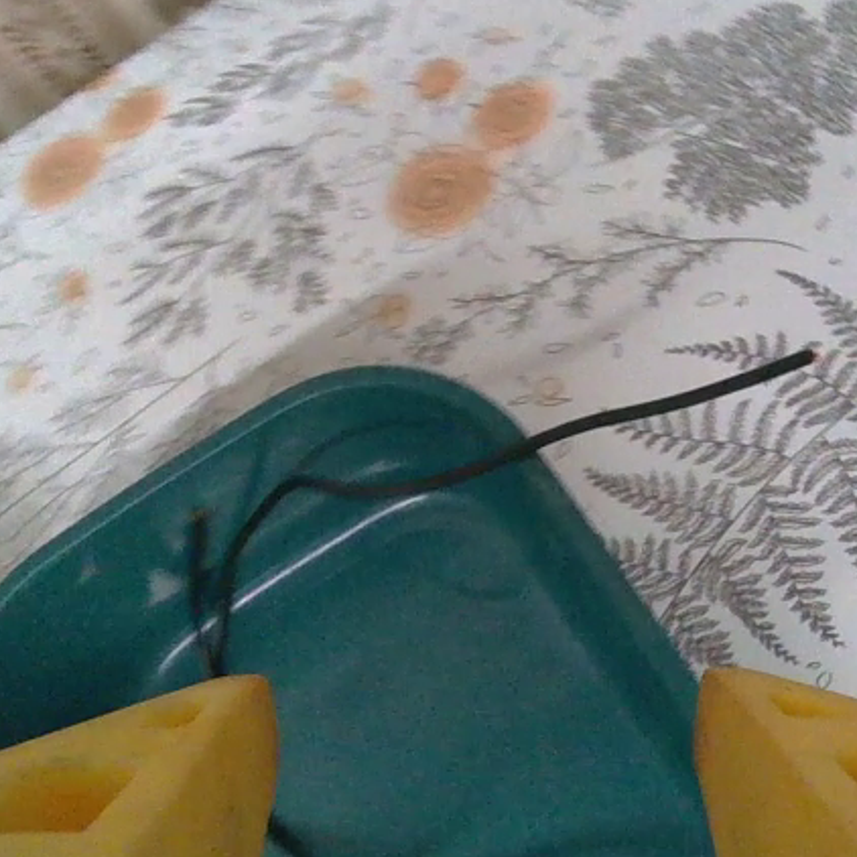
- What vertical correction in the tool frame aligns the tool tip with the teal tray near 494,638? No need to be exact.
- down 0.08 metres
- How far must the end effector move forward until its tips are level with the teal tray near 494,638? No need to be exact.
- 0.11 metres
